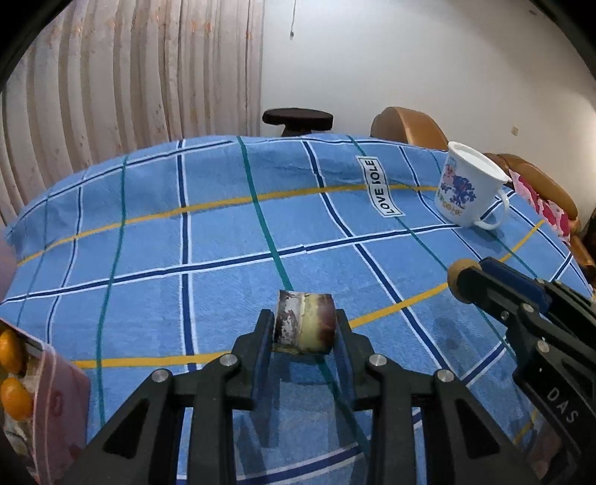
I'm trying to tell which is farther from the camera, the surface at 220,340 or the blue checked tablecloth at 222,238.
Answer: the blue checked tablecloth at 222,238
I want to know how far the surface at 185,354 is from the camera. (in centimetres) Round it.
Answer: 12 cm
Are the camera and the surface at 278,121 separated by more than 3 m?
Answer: no
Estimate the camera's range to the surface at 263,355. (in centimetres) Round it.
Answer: 8 cm
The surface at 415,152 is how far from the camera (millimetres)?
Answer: 314 mm
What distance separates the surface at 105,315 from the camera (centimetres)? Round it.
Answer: 13 cm
